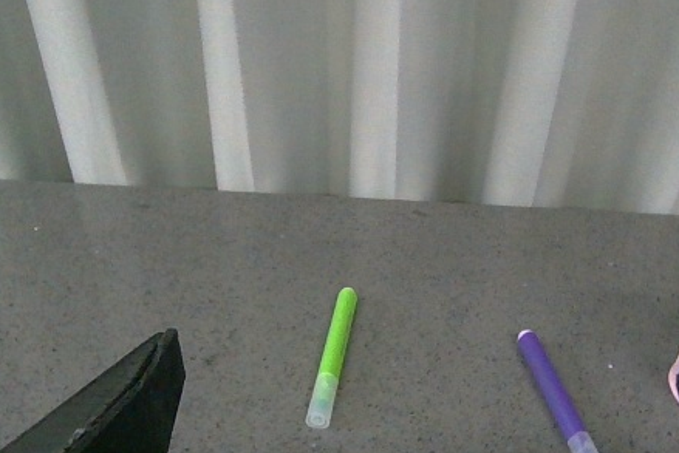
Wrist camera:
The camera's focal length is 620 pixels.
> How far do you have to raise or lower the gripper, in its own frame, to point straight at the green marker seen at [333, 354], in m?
down: 0.231 m
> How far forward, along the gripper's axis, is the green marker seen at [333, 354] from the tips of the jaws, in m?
0.261 m
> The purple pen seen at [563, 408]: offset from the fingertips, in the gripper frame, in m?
right: 0.121 m / down: 0.240 m / forward: 0.217 m
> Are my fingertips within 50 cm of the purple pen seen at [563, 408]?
yes
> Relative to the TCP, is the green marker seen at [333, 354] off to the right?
no
